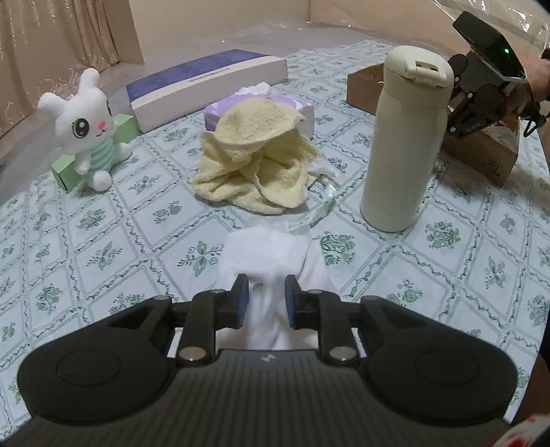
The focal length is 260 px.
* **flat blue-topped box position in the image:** column 206, row 82
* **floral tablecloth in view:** yes
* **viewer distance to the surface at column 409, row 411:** 3.6 cm
